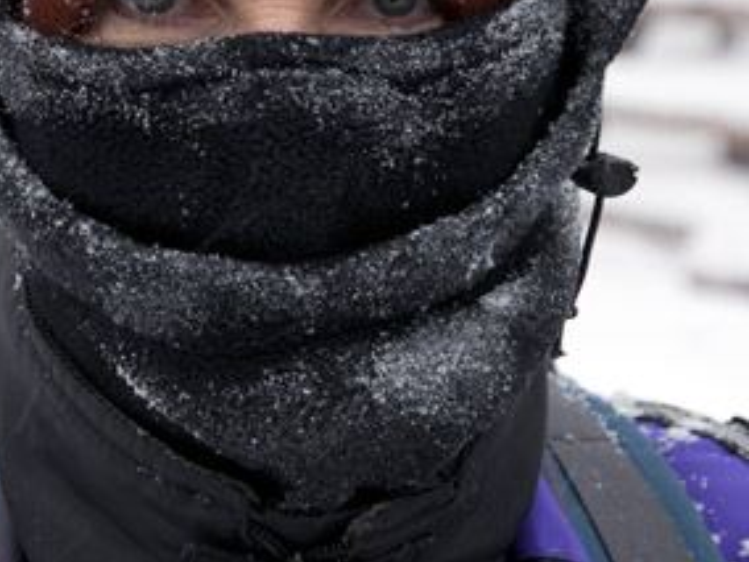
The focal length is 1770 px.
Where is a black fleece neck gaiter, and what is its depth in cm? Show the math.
Location: (323, 186)
Edges: (17, 222), (576, 249)
Span in the image = sqrt((576 - 17)^2 + (249 - 222)^2) = 560 px
Actual span: about 14.3 cm
Depth = focal length * actual span / span in the image = 1770 * 14.3 / 560 = 45.2 cm
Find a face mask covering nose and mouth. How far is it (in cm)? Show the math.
Location: (286, 127)
Edges: (22, 149), (549, 101)
Span in the image = sqrt((549 - 22)^2 + (149 - 101)^2) = 529 px
Actual span: about 13.6 cm
Depth = focal length * actual span / span in the image = 1770 * 13.6 / 529 = 45.5 cm
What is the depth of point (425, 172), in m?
0.459
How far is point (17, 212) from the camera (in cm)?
45.7
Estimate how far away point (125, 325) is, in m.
0.448
